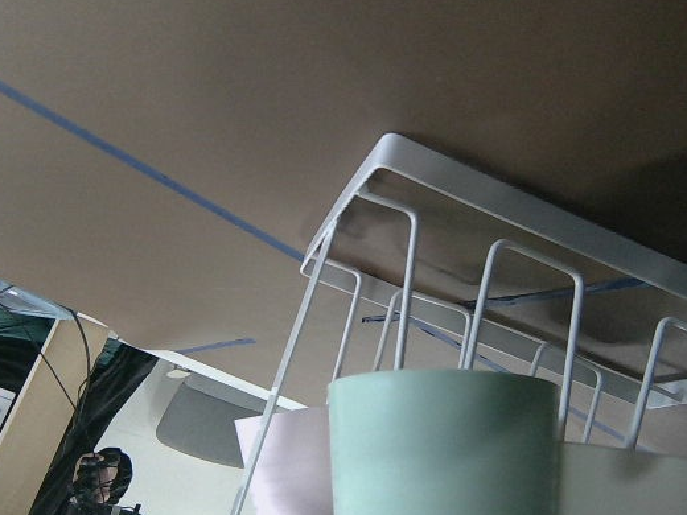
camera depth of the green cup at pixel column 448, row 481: 16.2 cm
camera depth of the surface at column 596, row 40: 16.0 cm
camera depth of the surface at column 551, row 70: 17.3 cm
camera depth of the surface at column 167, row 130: 26.6 cm
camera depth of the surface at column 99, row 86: 25.1 cm
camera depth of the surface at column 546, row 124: 19.3 cm
